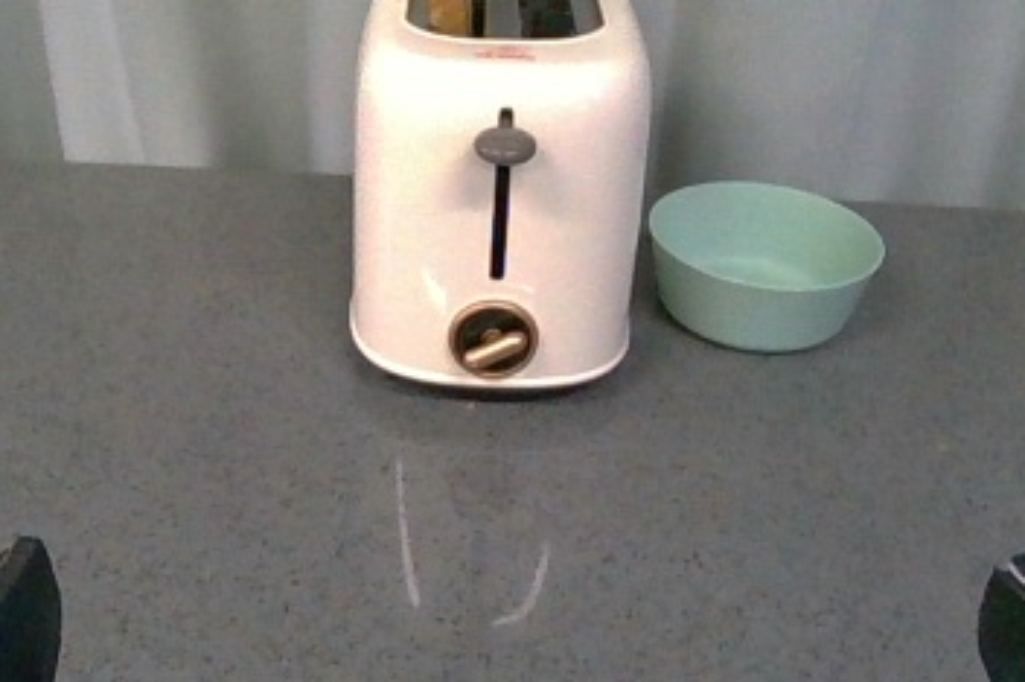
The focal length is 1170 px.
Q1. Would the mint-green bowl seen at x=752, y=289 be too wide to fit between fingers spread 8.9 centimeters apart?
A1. yes

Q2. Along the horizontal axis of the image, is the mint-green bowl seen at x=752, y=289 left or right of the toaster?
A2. right

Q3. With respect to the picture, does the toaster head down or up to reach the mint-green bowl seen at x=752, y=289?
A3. down

